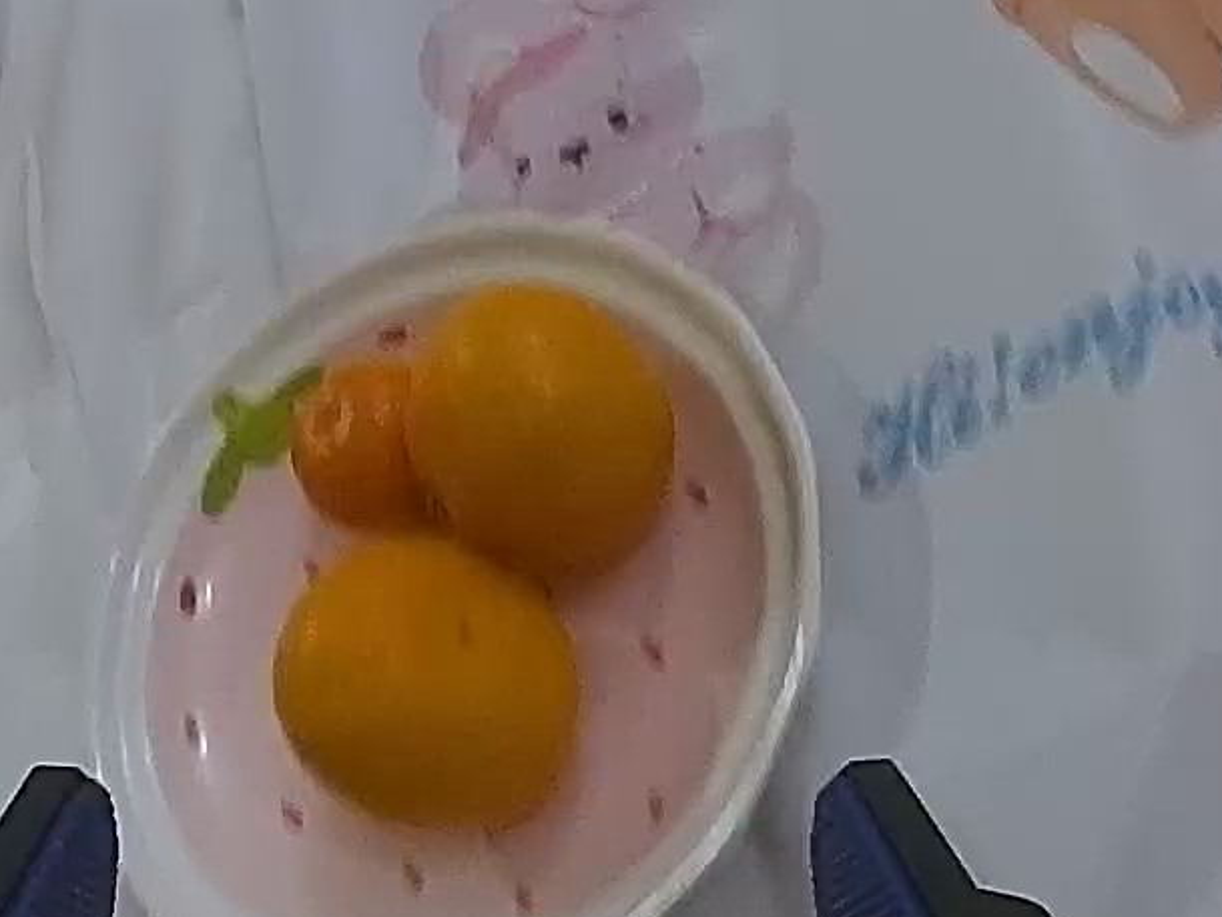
Question: Tell me how far into the scene the large orange near <538, 412> sits, measured from the camera. In centimetres, please. Digits only.
Answer: 25.0

Question: Teleop here, how wide is the large orange near <538, 412> so I can set the jaws? In centimetres, please. Digits only.
Answer: 6.0

